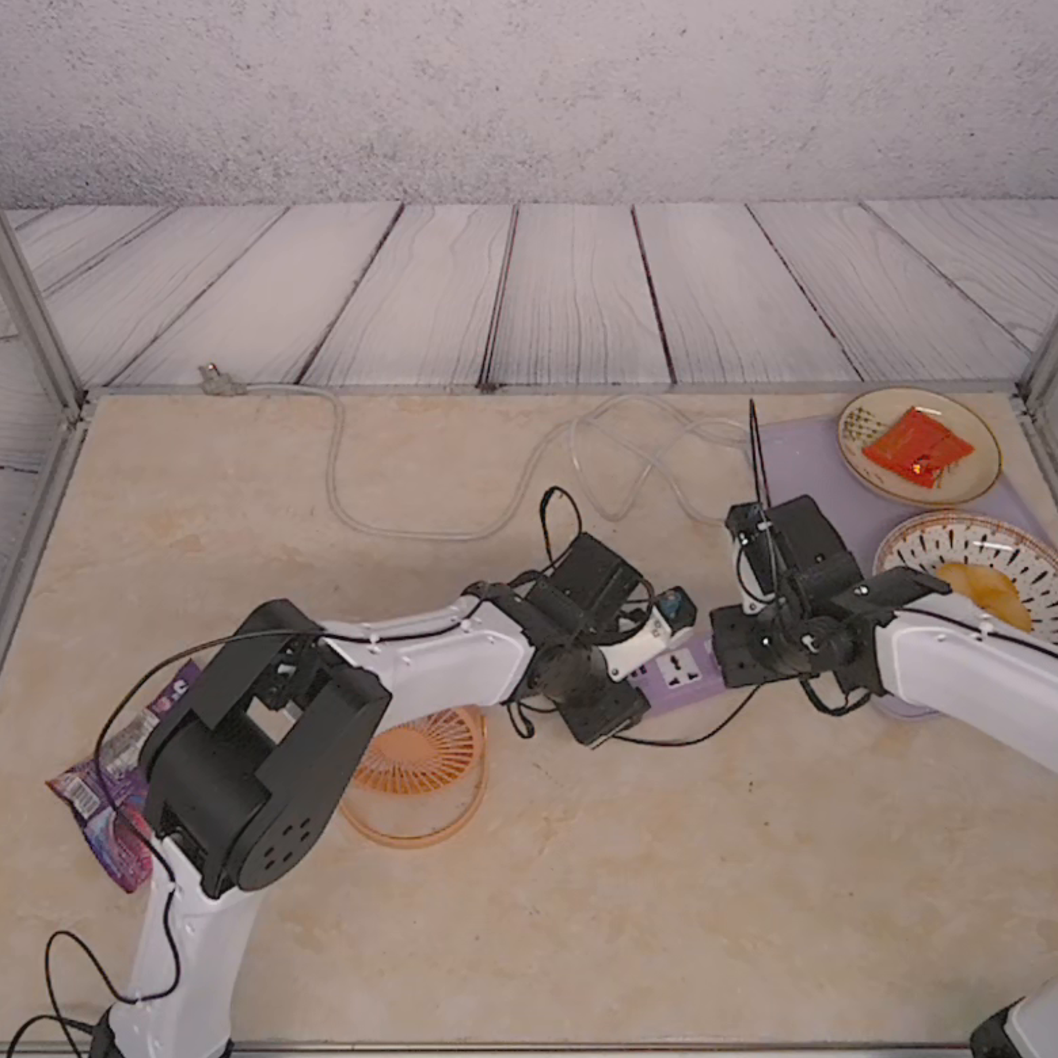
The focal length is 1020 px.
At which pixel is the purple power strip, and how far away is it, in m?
(689, 670), 0.953 m
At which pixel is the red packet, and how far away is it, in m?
(921, 442), 1.147 m
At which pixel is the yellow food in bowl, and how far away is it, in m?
(993, 593), 1.000 m
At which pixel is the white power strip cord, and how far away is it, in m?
(613, 418), 1.220 m
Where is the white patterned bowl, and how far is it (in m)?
(1054, 596), 1.019 m
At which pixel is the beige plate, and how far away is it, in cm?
(864, 421), 118.3 cm
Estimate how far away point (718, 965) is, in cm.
82.0
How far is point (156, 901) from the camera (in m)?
0.579
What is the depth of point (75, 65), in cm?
96.1
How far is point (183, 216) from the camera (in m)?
1.089
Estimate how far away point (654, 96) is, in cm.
98.5
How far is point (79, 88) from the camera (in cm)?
98.5
